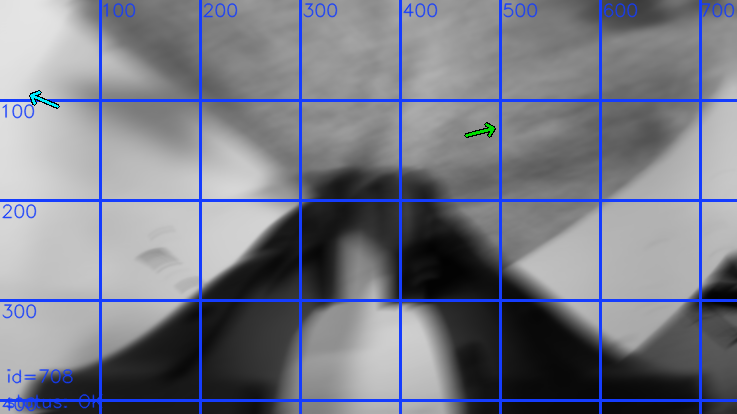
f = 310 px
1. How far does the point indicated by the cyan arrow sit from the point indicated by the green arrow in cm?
about 16.4 centimetres
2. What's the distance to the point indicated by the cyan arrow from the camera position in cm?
about 10.7 centimetres
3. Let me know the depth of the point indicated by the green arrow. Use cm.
about 11.3 centimetres
